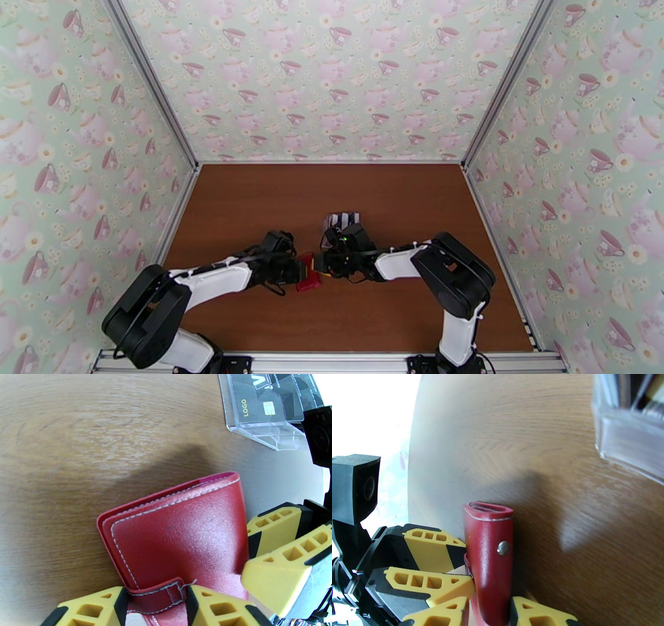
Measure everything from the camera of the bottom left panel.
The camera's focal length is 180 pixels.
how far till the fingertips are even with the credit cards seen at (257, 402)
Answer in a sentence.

The forward offset of the credit cards seen at (257, 402) from the gripper's fingertips along the gripper's axis is 6.3cm.

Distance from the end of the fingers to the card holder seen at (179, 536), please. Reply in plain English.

Distance from the fingertips to the card holder seen at (179, 536): 3.7cm.

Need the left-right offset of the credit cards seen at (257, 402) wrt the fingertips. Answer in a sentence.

With respect to the gripper tips, the lateral displacement of the credit cards seen at (257, 402) is 7.2cm to the right.

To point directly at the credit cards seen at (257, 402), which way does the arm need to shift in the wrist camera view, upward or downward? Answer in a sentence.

Seen from the hand camera, aiming at the credit cards seen at (257, 402) calls for a shift up.

